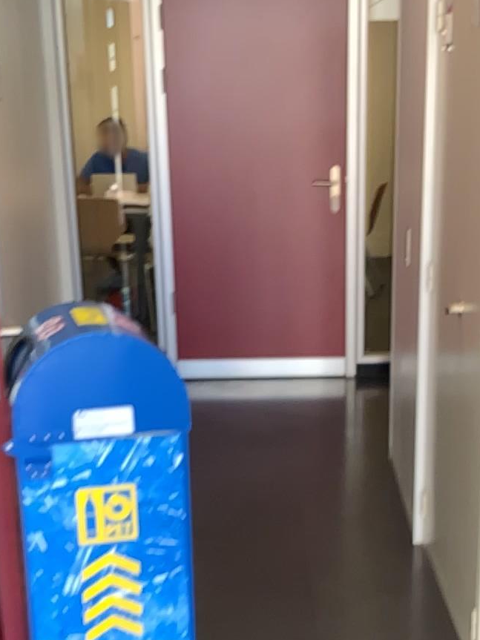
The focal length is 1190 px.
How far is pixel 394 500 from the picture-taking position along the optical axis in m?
4.62

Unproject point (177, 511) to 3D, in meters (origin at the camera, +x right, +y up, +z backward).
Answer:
(-0.14, -0.42, -2.61)

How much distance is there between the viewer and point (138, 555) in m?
2.59

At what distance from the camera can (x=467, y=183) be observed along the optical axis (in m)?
2.91

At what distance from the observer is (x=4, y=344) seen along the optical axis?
8.80 feet

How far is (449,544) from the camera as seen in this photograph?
11.3 ft

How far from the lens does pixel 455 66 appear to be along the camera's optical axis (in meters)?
2.86

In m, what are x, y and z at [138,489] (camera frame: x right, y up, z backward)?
(-0.22, -0.36, -2.56)

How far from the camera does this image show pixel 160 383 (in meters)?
2.56

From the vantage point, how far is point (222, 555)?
4.12 metres

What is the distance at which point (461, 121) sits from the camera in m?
2.88
